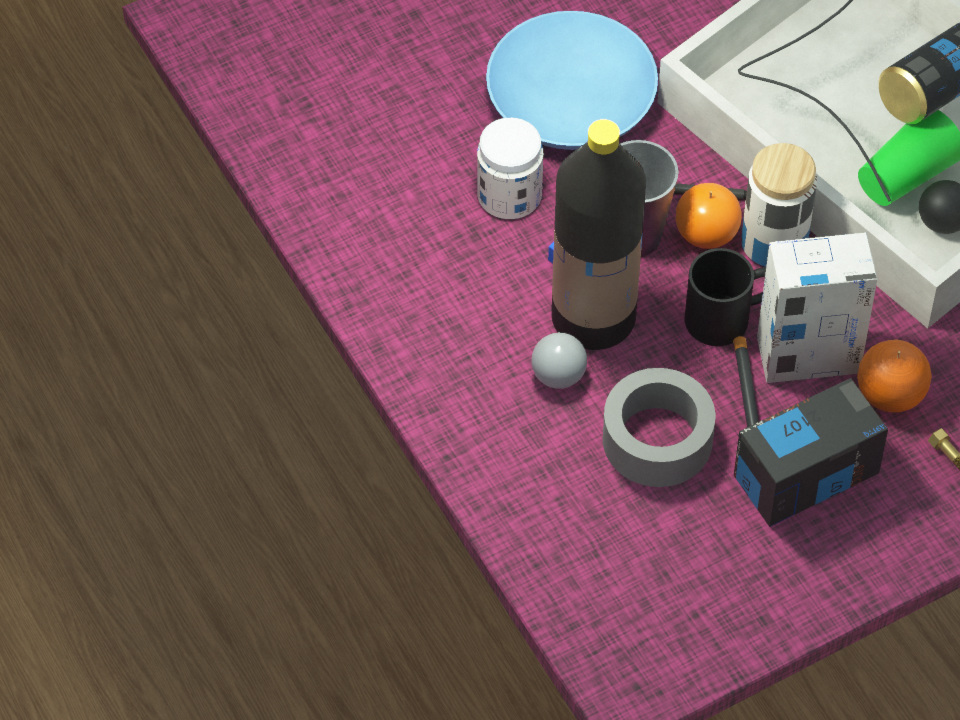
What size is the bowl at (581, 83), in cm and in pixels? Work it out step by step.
Real size ≈ 17.5 cm
Edges: (508, 32), (637, 122)
Apparent size = √((637 - 508)² + (122 - 32)²) = 157 px
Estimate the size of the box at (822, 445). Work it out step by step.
Real size ≈ 15.4 cm
Edges: (741, 485), (879, 418)
Apparent size = √((879 - 741)² + (485 - 418)²) = 153 px
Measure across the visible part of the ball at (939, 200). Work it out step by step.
Real size ≈ 5.3 cm
Edges: (939, 181), (939, 232)
Apparent size = 232 - 181 = 51 px
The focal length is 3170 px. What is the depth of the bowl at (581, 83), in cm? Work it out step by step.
Distance = focal length · real size / apparent size = 3170 · 17.5 / 157 = 353.3 cm
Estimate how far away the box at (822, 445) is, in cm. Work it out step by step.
Distance = focal length · real size / apparent size = 3170 · 15.4 / 153 = 319.1 cm
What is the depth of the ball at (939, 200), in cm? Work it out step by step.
Distance = focal length · real size / apparent size = 3170 · 5.3 / 51 = 329.4 cm
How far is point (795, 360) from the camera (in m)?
3.212
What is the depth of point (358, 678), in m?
4.052
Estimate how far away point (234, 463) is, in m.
4.229
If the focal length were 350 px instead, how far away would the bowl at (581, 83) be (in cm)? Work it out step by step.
Distance = focal length · real size / apparent size = 350 · 17.5 / 157 = 39.0 cm
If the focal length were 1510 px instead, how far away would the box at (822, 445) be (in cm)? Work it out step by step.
Distance = focal length · real size / apparent size = 1510 · 15.4 / 153 = 152.0 cm
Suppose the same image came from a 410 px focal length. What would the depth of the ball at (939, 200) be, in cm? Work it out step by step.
Distance = focal length · real size / apparent size = 410 · 5.3 / 51 = 42.6 cm
